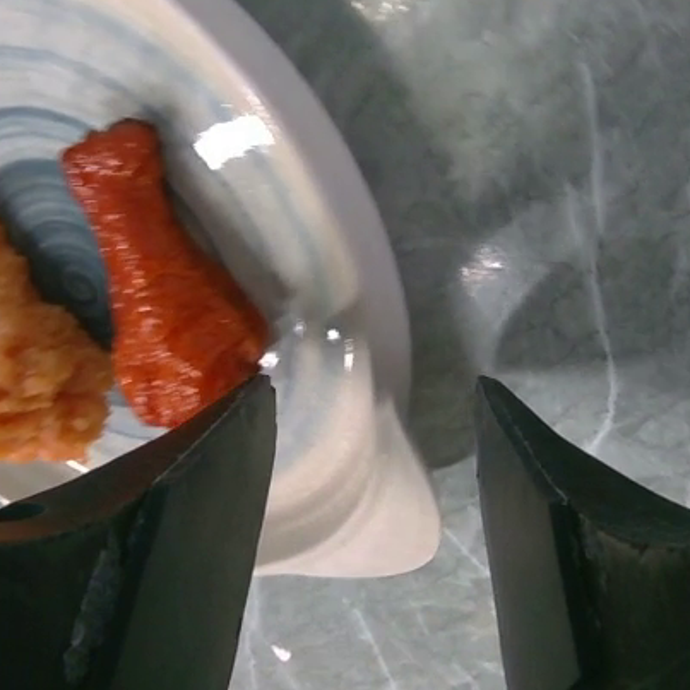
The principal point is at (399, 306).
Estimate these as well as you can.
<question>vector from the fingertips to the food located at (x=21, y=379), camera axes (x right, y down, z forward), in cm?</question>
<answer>(-8.5, -0.1, 1.1)</answer>
